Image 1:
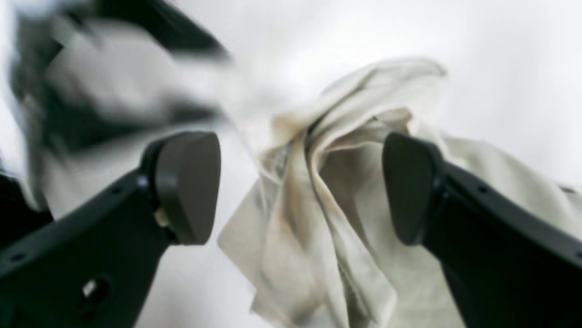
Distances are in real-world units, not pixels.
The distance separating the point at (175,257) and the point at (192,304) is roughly 4.8 cm.
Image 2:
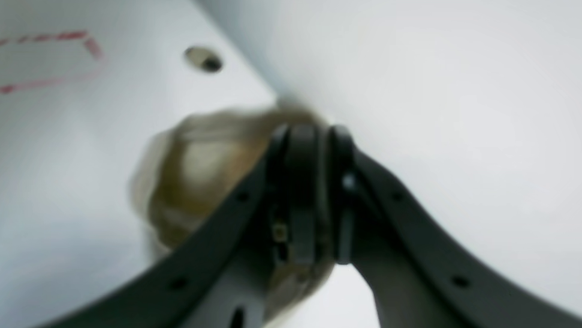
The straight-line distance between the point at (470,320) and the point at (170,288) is 5.0 cm.
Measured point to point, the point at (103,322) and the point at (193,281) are 1.4 cm apart.
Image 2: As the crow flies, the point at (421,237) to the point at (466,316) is 2.0 cm.
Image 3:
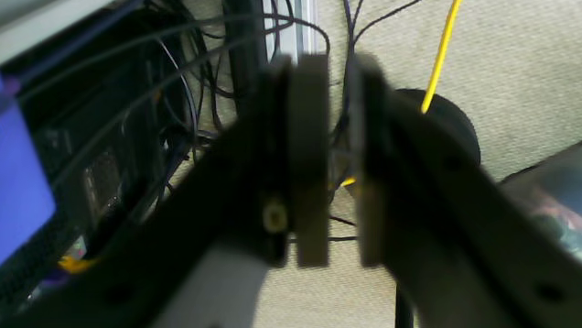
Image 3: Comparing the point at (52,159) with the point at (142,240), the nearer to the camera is the point at (142,240).
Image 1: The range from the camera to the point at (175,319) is 24.5 cm.
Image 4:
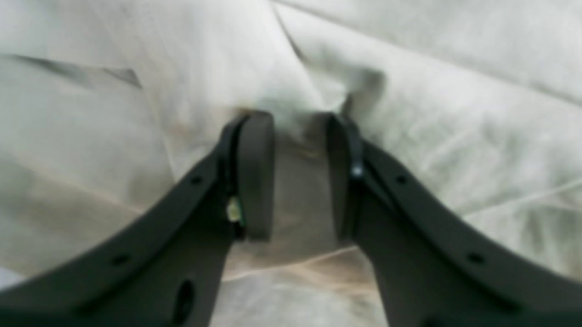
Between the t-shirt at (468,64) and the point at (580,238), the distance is 10.4 cm.
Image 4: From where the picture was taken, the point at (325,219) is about 15.6 cm away.
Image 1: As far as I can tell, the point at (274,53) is 28.0 cm from the camera.
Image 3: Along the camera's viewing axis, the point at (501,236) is 6.6 cm out.
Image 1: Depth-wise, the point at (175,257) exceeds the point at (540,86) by 8.6 cm.
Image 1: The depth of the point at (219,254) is 24.5 cm.
